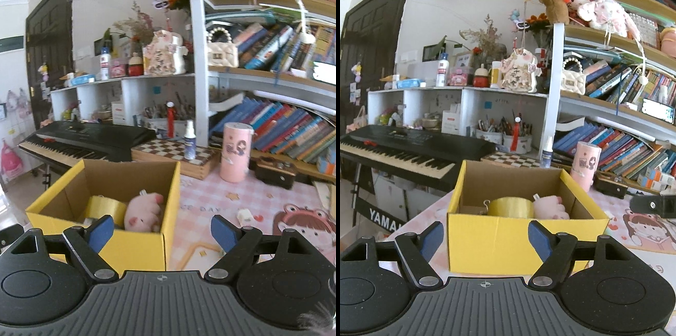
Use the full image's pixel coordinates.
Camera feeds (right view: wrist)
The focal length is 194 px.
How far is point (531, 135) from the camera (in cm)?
91.3
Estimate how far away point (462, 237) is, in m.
0.246
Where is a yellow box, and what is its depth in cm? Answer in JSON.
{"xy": [498, 243], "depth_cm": 24.9}
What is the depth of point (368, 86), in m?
1.365
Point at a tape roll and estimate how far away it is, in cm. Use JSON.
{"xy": [510, 208], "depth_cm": 32.7}
